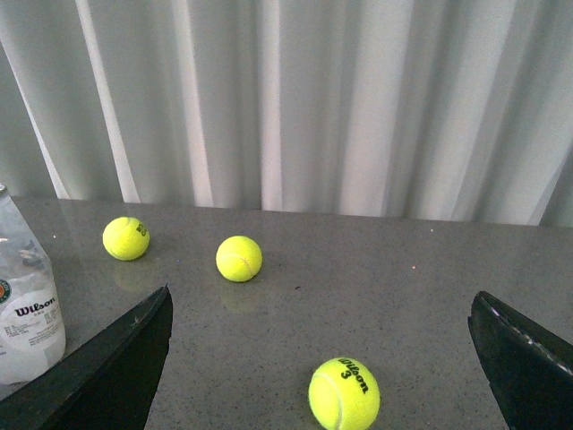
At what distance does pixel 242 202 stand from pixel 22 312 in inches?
18.28

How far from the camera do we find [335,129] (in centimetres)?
66.4

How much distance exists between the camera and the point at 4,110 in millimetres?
666

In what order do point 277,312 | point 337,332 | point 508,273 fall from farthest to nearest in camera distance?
point 508,273
point 277,312
point 337,332

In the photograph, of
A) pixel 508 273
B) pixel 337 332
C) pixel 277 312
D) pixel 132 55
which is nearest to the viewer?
pixel 337 332

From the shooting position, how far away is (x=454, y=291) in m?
0.523

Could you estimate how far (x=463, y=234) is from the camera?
0.662 meters

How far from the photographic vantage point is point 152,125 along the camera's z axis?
674 millimetres

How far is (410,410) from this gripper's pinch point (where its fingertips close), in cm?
33.8

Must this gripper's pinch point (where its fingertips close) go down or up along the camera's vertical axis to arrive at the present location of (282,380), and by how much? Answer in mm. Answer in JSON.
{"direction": "down", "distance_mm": 155}

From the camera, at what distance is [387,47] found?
55.2cm

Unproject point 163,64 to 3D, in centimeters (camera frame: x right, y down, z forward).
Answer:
(-21.7, -27.3, 62.3)

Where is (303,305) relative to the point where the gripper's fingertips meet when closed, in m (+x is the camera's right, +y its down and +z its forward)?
(0.016, 0.097, 0.392)

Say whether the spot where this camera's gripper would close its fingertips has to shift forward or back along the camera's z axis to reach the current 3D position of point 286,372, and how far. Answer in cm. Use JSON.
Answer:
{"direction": "forward", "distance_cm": 30.0}

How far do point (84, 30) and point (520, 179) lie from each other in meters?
0.805

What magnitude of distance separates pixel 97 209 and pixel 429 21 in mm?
690

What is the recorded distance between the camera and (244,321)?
0.467 meters

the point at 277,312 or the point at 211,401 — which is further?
the point at 277,312

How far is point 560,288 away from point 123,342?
2.122ft

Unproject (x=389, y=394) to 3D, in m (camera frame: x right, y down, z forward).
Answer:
(0.110, 0.188, 0.379)

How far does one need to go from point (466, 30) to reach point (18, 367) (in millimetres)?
733

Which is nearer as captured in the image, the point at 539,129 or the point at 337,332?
the point at 337,332

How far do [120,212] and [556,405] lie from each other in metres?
0.744

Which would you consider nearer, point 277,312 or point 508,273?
point 277,312

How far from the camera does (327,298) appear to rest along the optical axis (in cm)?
50.5

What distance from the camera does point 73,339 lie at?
1.435 feet

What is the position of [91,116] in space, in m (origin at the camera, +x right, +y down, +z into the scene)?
(-0.375, -0.197, 0.680)
